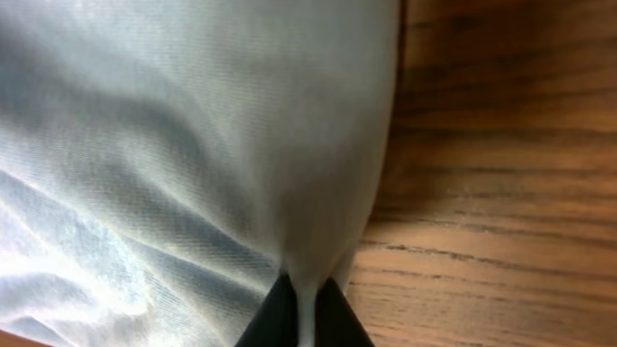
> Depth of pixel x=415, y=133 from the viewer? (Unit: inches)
It's 3.3 inches away.
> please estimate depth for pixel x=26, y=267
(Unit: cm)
Estimated at 15.8 centimetres.
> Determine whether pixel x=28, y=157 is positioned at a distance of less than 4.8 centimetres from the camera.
No
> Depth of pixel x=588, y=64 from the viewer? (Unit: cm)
The camera is 6.7 centimetres from pixel x=588, y=64.
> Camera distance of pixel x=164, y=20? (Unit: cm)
Its depth is about 8.3 centimetres.
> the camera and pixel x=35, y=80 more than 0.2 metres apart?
No
